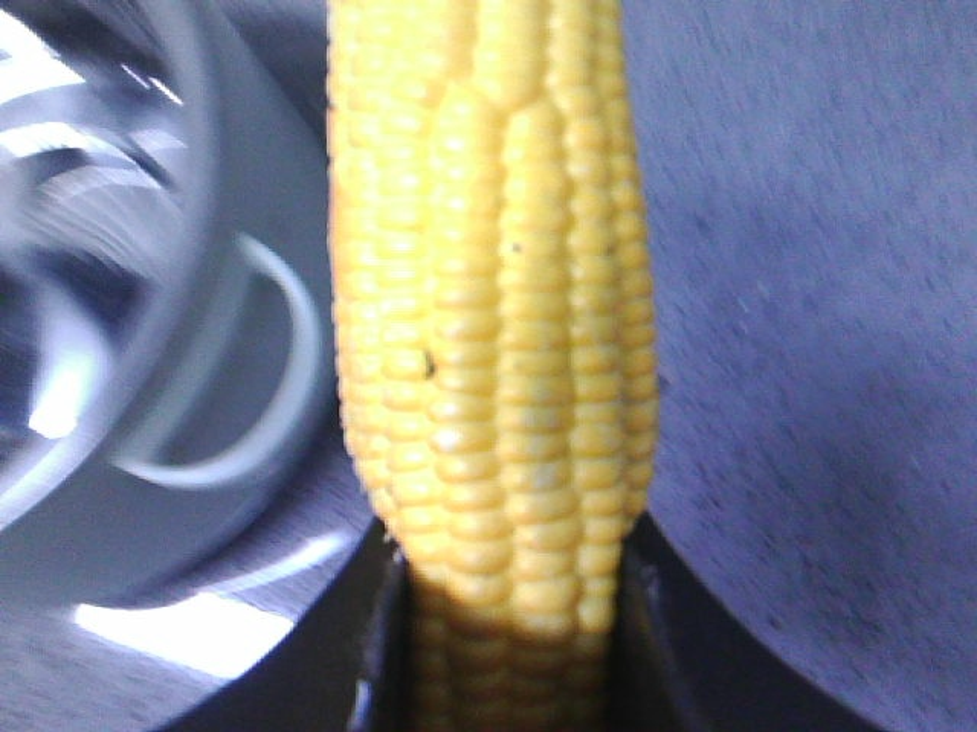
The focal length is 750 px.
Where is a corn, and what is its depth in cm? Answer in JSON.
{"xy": [490, 247], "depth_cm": 8.2}
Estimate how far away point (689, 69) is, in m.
0.35
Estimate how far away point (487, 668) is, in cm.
8.4
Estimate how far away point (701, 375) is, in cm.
31.5
